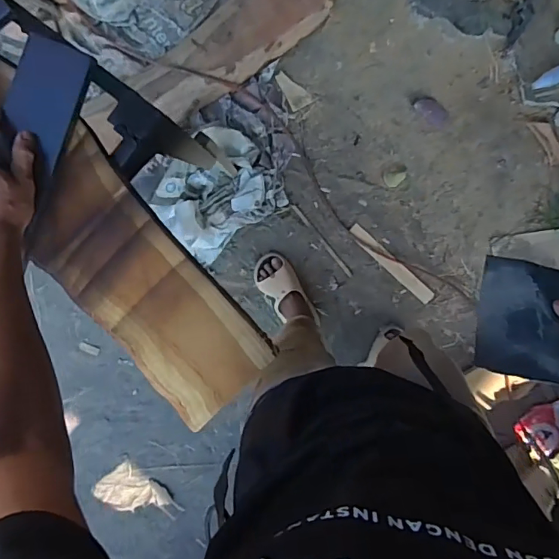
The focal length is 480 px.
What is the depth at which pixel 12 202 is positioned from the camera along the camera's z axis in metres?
0.531

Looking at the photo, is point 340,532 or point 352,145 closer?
point 340,532

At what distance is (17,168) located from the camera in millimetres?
548

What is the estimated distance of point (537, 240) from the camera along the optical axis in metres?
1.400

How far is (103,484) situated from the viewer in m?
1.462

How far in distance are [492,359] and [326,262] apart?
86.2 cm

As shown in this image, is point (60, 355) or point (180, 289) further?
point (60, 355)

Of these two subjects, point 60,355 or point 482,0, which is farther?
point 60,355

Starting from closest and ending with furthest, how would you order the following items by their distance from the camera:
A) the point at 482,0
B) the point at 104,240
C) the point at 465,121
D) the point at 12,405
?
the point at 12,405 → the point at 104,240 → the point at 482,0 → the point at 465,121

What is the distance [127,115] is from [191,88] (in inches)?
29.55

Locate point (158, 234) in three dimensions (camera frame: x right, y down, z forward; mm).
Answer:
(-159, -61, 628)

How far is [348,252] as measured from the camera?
143.4 centimetres

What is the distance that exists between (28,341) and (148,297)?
182mm

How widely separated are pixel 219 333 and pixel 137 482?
3.434 feet

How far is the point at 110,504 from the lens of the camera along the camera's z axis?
1476 mm

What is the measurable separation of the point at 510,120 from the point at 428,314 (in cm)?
60.8

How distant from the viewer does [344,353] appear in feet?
4.808

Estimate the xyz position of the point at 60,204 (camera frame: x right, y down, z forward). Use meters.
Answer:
(-0.280, -0.098, 0.614)

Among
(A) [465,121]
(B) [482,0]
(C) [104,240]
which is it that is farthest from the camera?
(A) [465,121]

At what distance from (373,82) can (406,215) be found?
1.291 feet

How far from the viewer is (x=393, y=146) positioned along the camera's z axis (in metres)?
1.374

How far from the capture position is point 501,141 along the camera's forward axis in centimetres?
136.0

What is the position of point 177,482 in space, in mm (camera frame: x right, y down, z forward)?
(-307, 614, 1474)
